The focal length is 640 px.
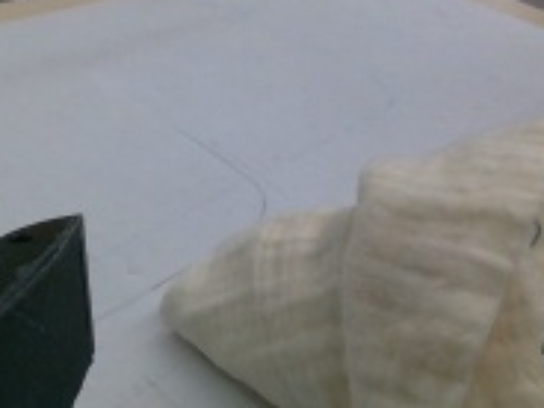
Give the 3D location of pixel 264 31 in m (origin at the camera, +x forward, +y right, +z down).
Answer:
(0.422, -0.005, -0.113)

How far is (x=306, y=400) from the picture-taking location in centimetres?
16.8

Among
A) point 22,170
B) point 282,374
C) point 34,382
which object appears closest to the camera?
point 34,382

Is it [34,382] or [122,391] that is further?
[122,391]

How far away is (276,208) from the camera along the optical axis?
0.273 m

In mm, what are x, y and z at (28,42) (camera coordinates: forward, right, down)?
(366, -140, -92)

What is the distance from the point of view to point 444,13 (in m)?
0.497

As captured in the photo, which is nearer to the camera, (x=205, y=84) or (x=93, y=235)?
(x=93, y=235)

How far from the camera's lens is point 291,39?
1.366 feet

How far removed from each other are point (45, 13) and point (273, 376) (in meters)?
0.317

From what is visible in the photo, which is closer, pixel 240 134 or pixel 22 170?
pixel 22 170

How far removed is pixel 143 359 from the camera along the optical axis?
0.201 metres

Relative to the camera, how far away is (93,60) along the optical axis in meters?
0.358

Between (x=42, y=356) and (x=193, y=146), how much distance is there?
228 millimetres

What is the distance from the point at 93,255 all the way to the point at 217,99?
13.5cm

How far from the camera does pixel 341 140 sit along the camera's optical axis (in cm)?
32.5

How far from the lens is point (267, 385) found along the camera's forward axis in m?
0.180

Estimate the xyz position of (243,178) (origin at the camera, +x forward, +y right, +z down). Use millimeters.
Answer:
(287, -13, -11)

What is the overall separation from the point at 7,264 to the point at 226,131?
0.240m

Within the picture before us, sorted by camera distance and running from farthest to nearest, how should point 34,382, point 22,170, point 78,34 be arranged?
point 78,34
point 22,170
point 34,382

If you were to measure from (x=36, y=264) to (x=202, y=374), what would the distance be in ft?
0.415

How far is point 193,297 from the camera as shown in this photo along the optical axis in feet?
0.647

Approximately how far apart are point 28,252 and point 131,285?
5.67 inches
